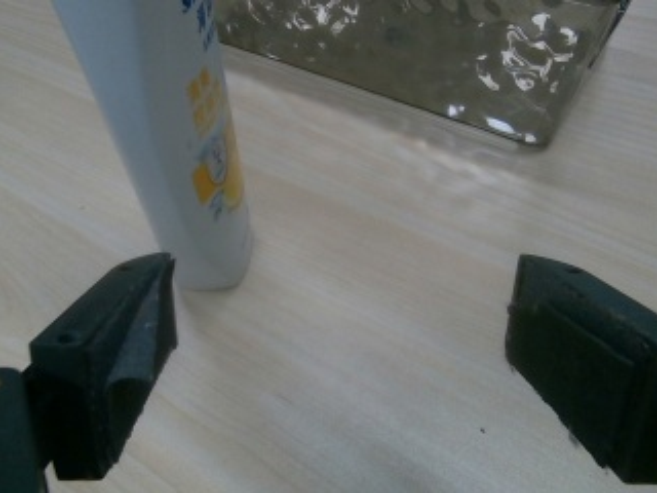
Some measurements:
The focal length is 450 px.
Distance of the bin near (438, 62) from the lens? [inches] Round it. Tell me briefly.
In this image, the depth of the bin near (438, 62) is roughly 9 inches.
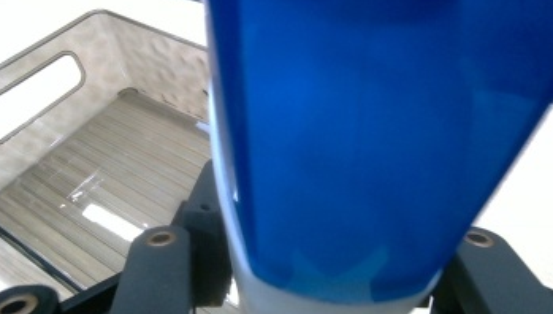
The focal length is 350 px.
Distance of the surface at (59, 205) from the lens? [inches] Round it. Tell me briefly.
In this image, the depth of the surface at (59, 205) is roughly 9 inches.
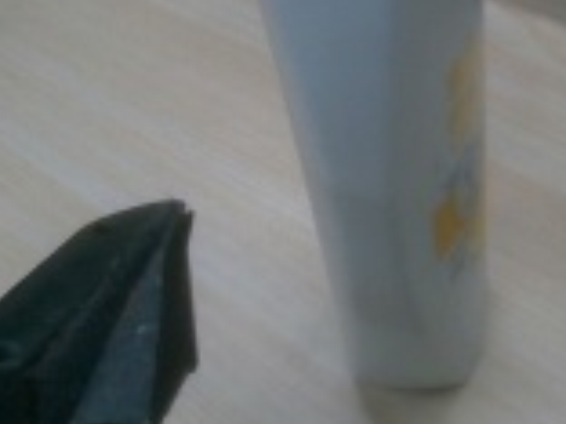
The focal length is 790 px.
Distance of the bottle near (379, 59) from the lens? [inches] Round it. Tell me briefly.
In this image, the depth of the bottle near (379, 59) is roughly 4 inches.
